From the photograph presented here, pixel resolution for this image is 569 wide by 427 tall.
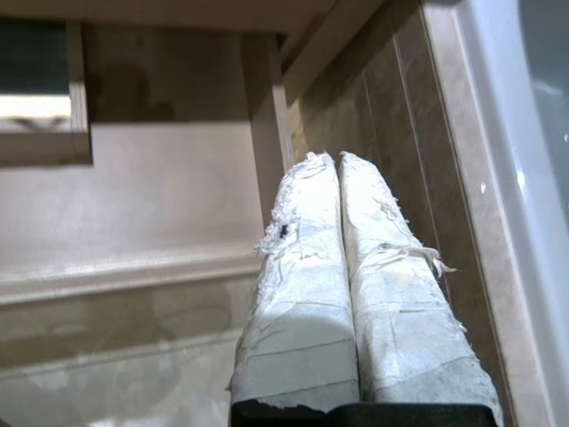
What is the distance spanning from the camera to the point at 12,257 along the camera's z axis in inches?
25.83

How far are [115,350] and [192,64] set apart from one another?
529mm

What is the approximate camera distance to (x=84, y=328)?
0.891 m

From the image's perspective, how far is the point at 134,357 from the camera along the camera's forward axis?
912mm

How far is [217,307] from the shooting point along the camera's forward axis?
97.5 cm

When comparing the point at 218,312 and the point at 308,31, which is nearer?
the point at 308,31

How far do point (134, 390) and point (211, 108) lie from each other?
0.529 metres

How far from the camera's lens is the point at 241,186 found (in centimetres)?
79.6

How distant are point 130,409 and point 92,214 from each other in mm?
403

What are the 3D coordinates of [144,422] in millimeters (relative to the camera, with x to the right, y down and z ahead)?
(-255, 380, 900)

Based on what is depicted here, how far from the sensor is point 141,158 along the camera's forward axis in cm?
74.6

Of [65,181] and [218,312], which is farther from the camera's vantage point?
[218,312]

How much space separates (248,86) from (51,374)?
1.976 ft

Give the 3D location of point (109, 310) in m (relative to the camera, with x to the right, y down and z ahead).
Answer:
(-0.323, 0.179, 0.911)

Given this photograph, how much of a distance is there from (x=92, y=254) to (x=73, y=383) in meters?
0.317

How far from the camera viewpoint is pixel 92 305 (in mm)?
899

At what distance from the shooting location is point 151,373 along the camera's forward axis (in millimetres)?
919

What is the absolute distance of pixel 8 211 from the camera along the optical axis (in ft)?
2.189

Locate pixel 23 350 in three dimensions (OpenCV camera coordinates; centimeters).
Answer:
(-44.9, 23.6, 85.1)

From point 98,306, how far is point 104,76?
0.415m
